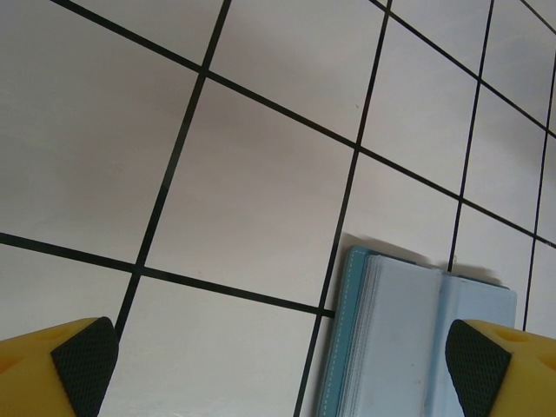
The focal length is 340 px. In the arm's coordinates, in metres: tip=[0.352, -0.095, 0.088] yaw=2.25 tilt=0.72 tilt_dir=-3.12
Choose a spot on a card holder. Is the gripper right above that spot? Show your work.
Card holder: pixel (417, 339)
Where the gripper would land: (201, 295)
Offset right in the image: about 0.128 m
Offset up in the image: about -0.033 m
Image right, in the arm's axes = (cos(yaw), sin(yaw)) = (cos(2.25), sin(2.25)) = (-0.628, 0.778)
Image up, in the arm's axes = (-sin(yaw), cos(yaw)) = (-0.778, -0.628)
Move = offset right * image right + offset up * image up = 0.128 * (-0.628, 0.778) + (-0.033) * (-0.778, -0.628) = (-0.055, 0.120) m
Target = tip + move = (0.352, -0.095) + (-0.055, 0.120) = (0.297, 0.025) m
Length of the move = sqrt((-0.055)^2 + 0.120^2) = 0.132 m
Lined up (within 0.02 m)? 0.132 >= 0.02, so no
